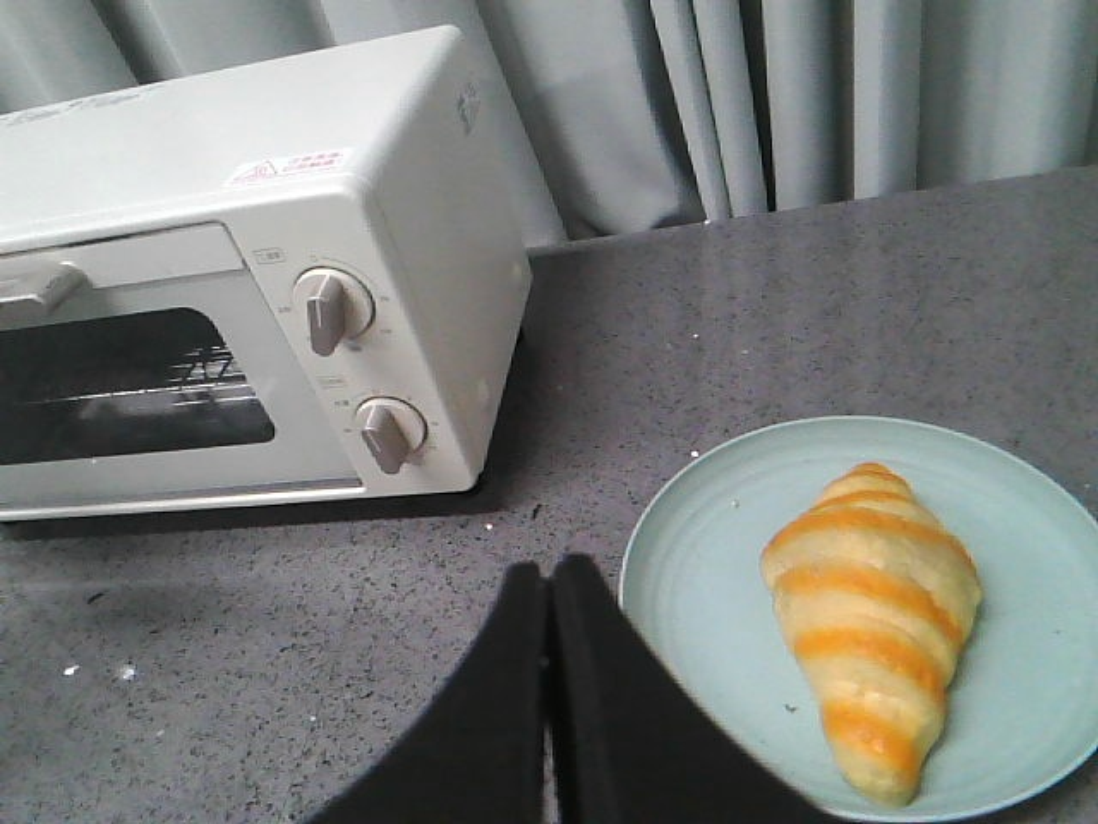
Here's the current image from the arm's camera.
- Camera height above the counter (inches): 12.9
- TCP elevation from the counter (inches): 9.1
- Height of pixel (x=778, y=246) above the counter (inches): 0.0
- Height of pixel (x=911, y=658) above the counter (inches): 1.5
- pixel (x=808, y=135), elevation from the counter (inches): 2.0
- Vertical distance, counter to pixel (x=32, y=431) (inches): 3.4
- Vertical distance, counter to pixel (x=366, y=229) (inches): 7.2
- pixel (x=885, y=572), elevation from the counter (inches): 1.9
